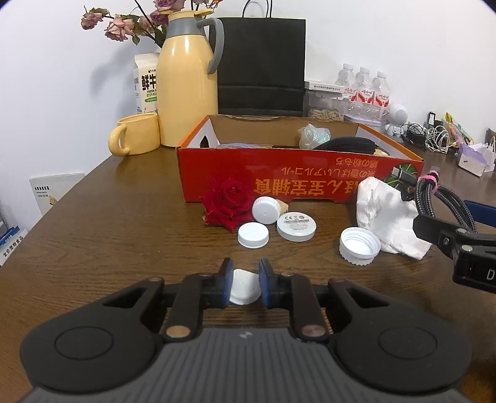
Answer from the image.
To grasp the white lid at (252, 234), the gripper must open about 2.9 centimeters.
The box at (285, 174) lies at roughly 26.1 centimeters from the camera.
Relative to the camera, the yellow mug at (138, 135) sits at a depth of 43.8 centimeters.
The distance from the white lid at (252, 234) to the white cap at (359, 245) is 10.4 centimeters.
